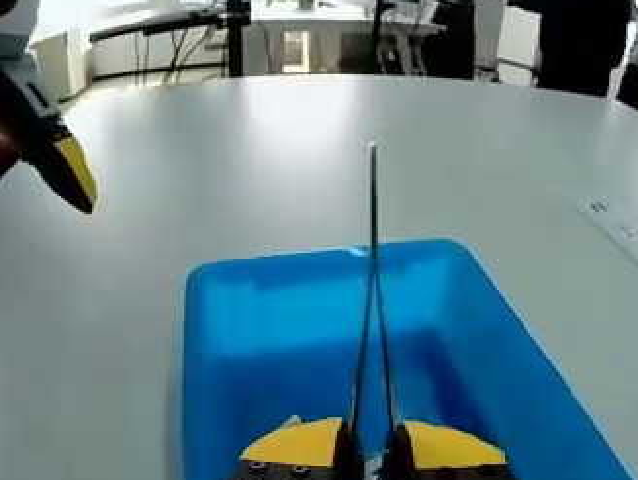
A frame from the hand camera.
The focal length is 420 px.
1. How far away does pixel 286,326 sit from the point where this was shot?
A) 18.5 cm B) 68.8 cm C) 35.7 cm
A
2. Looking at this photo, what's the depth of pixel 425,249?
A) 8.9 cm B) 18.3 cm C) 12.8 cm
B
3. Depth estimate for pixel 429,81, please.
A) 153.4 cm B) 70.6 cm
B
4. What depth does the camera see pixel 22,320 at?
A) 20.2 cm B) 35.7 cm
A
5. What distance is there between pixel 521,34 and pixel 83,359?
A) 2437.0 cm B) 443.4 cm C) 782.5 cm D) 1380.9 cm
B
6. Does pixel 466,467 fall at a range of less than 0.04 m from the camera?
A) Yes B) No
B
